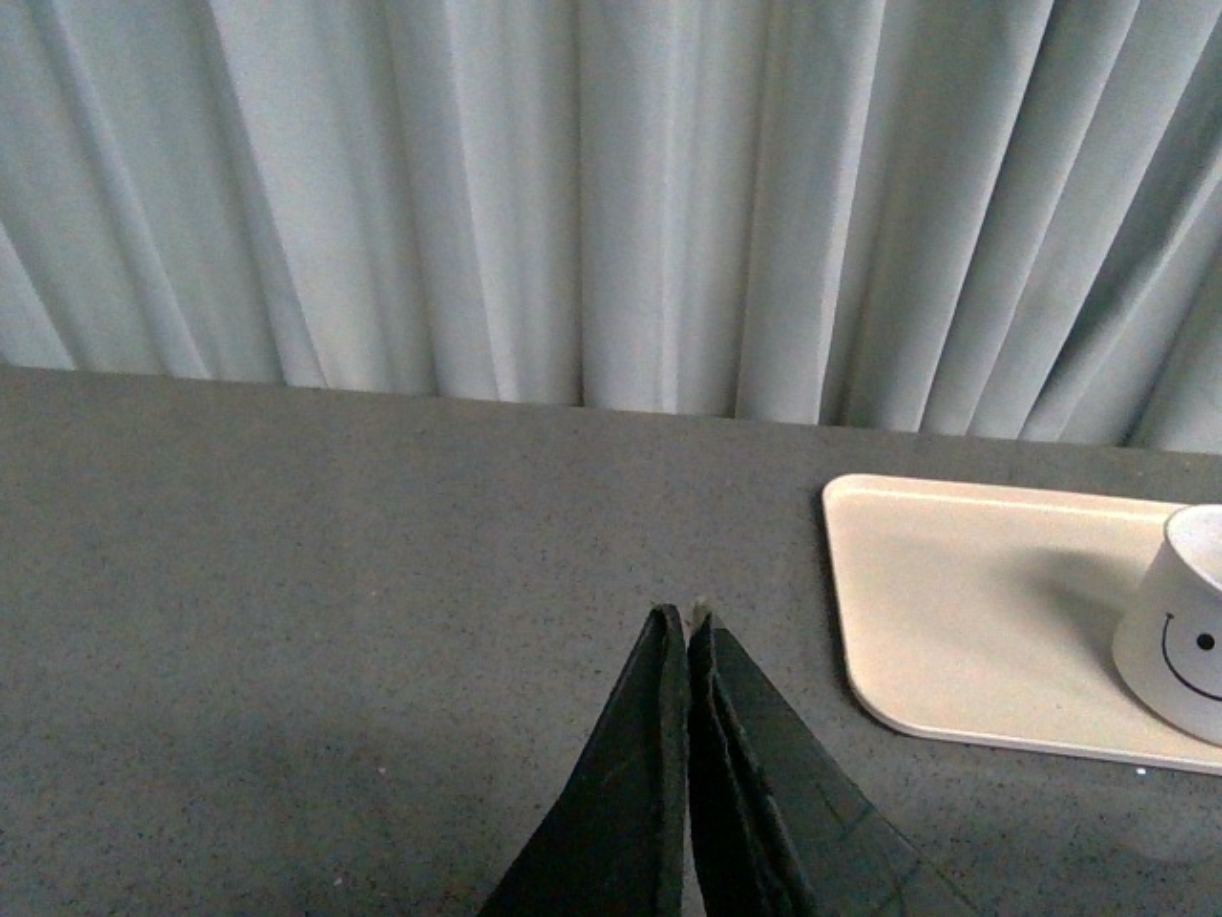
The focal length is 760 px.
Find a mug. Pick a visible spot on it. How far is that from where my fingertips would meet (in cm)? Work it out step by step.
Where the fingertips would meet: at (676, 630), depth ≈ 10.2 cm
Mug: at (1169, 639), depth ≈ 36.2 cm
Ahead = object depth - fingertip depth = 36.2 - 10.2 = 26.0 cm
Right of the fingertips ≈ 26.0 cm
Down from the fingertips ≈ 6.0 cm
Straight-line distance = sqrt(ahead^2 + right^2 + down^2) = sqrt(26.0^2 + 26.0^2 + 6.0^2) = 37.3 cm
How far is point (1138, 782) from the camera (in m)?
0.344
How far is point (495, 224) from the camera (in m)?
0.570
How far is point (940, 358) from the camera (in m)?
0.587
